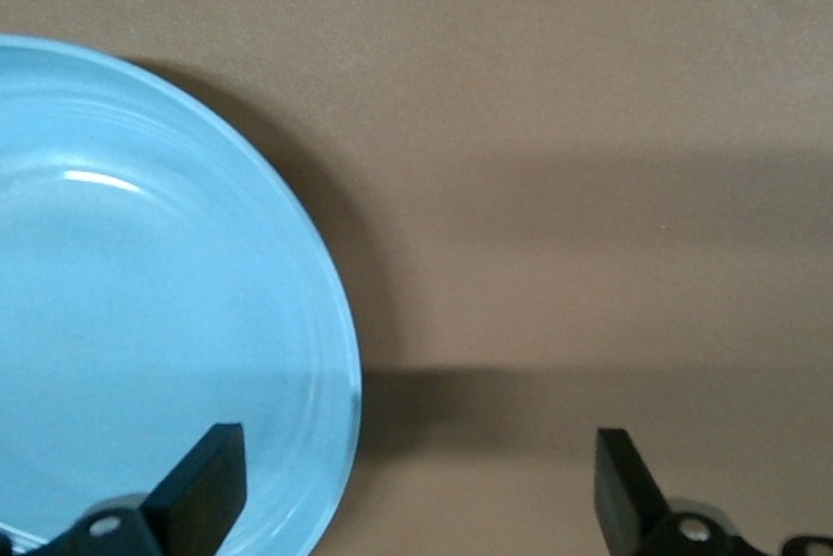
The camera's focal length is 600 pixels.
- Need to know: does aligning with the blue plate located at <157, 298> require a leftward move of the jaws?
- yes
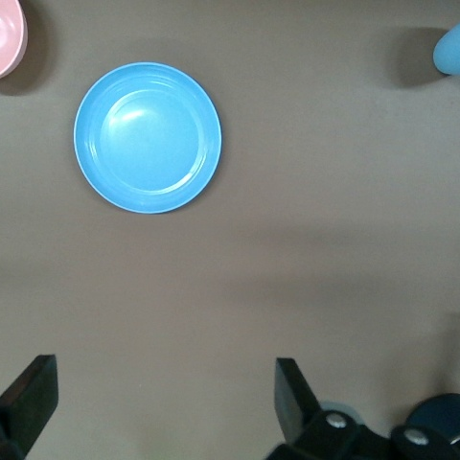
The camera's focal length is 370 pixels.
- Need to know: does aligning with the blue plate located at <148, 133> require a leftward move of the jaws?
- yes
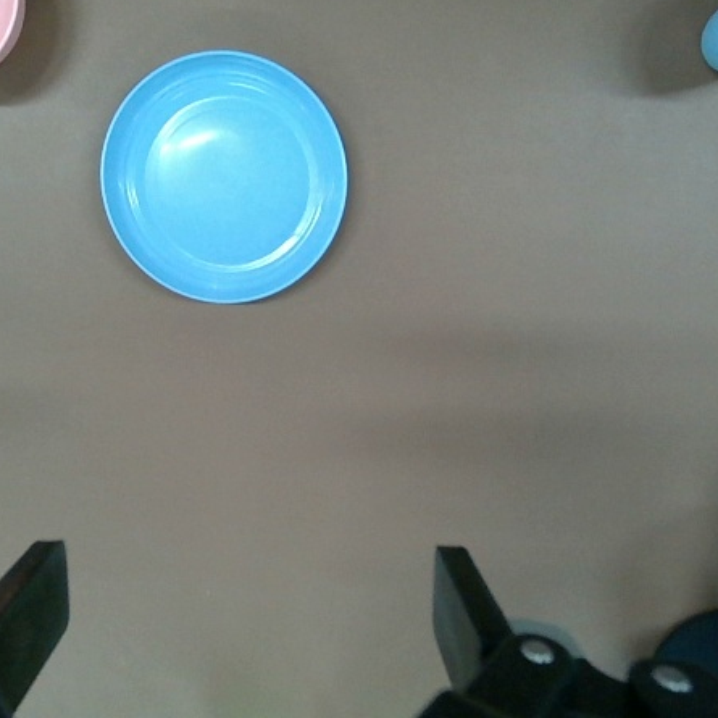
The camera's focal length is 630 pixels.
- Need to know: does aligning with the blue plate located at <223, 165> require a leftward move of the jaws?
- yes
